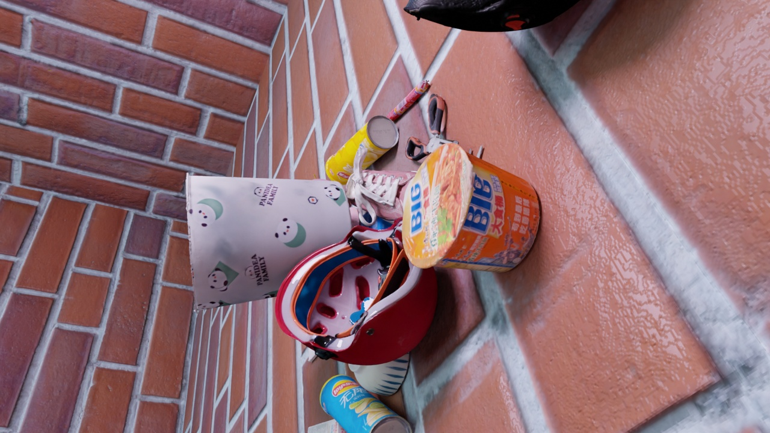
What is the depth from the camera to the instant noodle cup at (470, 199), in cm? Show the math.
Edge pixels: (403, 207), (540, 207)
Physical size across the line of sight: about 16.4 cm
Size in the image = 540 - 403 = 137 px
Focal length: about 550 px
Distance from the camera = focal length * physical size / size in the image = 550 * 16.4 / 137 = 65.8 cm
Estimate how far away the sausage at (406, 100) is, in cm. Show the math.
Edge pixels: (428, 81), (390, 119)
Physical size across the line of sight: about 10.2 cm
Size in the image = sqrt((428 - 390)^2 + (119 - 81)^2) = 54 px
Distance from the camera = focal length * physical size / size in the image = 550 * 10.2 / 54 = 103.9 cm
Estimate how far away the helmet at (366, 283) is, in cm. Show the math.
Edge pixels: (275, 298), (437, 298)
Physical size across the line of sight: about 23.4 cm
Size in the image = 437 - 275 = 162 px
Distance from the camera = focal length * physical size / size in the image = 550 * 23.4 / 162 = 79.4 cm
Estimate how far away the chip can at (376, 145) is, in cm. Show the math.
Edge pixels: (331, 180), (393, 122)
Physical size across the line of sight: about 17.5 cm
Size in the image = sqrt((393 - 331)^2 + (180 - 122)^2) = 85 px
Distance from the camera = focal length * physical size / size in the image = 550 * 17.5 / 85 = 113.2 cm
